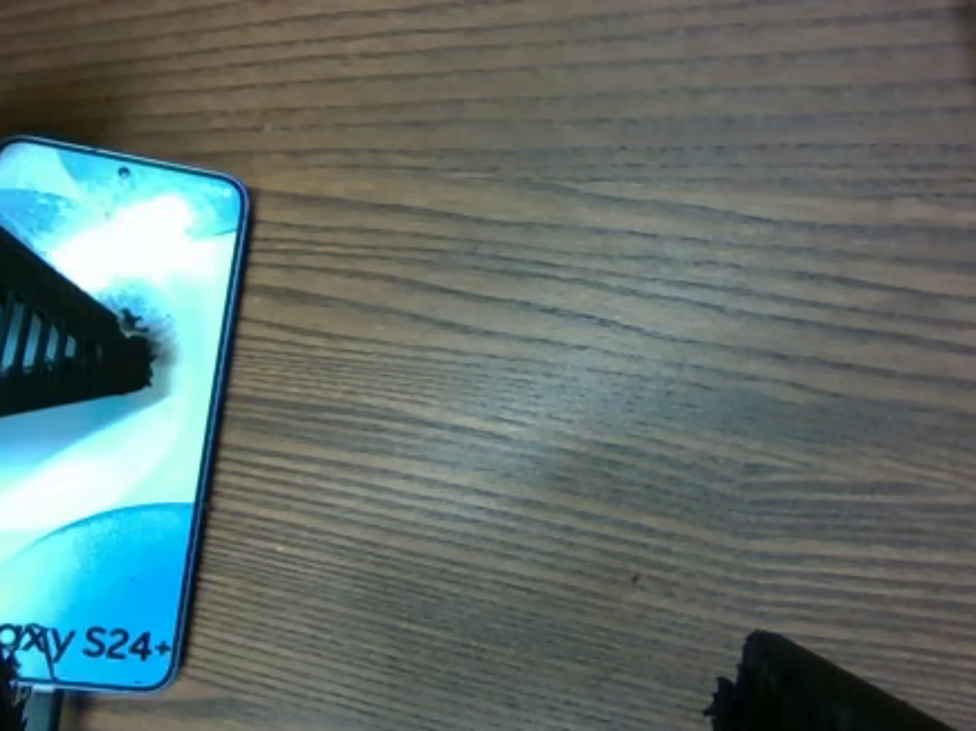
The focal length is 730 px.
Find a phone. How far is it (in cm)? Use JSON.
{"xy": [70, 483], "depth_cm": 21.8}
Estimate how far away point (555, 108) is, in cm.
21.2
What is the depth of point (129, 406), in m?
0.221
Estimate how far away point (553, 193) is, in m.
0.210
